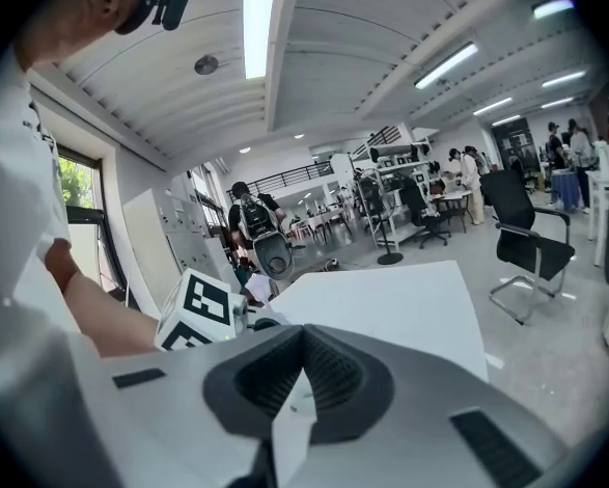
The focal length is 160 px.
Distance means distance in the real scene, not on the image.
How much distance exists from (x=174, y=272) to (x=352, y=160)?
3.329m

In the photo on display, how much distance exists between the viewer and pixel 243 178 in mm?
4475

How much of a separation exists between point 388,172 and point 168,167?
408.5 cm

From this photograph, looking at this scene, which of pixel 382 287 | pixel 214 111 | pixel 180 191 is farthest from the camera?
pixel 180 191

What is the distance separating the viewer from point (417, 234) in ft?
9.389

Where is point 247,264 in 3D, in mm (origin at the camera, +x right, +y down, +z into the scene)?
(-1538, 545, 4045)

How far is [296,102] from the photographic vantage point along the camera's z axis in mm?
2062

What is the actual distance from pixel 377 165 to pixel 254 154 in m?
3.707

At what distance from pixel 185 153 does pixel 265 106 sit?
157.0cm

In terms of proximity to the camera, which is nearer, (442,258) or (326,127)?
(442,258)

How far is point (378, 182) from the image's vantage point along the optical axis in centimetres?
254.9

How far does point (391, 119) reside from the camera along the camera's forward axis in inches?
118.29

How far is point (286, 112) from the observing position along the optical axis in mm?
2260

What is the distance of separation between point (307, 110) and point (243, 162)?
2815 mm

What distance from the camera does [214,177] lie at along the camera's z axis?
4.457 meters

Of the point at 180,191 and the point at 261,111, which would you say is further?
the point at 180,191

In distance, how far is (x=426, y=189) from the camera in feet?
9.080

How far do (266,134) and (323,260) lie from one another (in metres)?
2.478

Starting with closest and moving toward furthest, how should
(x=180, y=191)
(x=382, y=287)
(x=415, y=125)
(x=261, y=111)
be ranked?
(x=382, y=287), (x=261, y=111), (x=180, y=191), (x=415, y=125)

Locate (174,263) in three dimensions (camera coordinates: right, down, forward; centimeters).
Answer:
(-118.5, 17.3, 117.9)

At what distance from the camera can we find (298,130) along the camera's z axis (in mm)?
2500

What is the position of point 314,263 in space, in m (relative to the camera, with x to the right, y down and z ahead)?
(0.193, 0.355, 2.870)

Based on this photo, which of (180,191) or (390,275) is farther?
(180,191)
